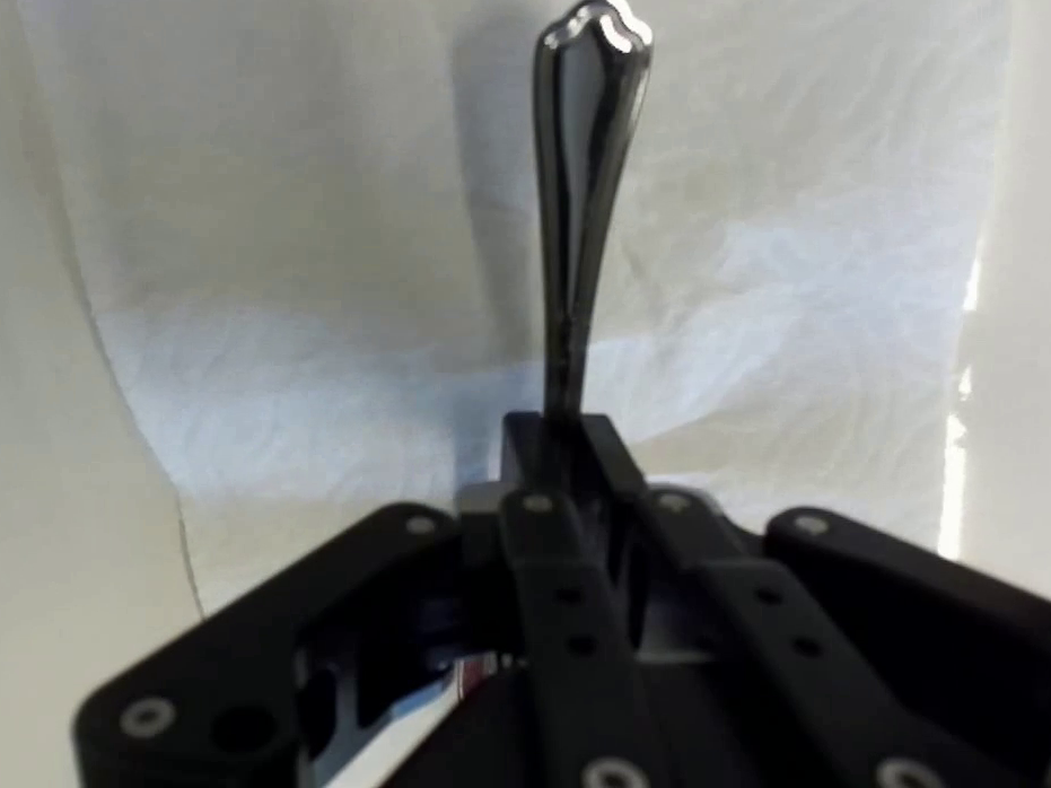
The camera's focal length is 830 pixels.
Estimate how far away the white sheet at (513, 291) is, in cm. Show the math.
True span ≈ 18.1 cm
Endpoints: (88, 291), (963, 291)
Span in pixels = 963 - 88 = 875 px
Distance = focal length * true span / span in pixels = 830 * 18.1 / 875 = 17.2 cm
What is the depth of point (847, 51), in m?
0.15
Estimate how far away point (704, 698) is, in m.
0.09
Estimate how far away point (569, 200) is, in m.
0.15
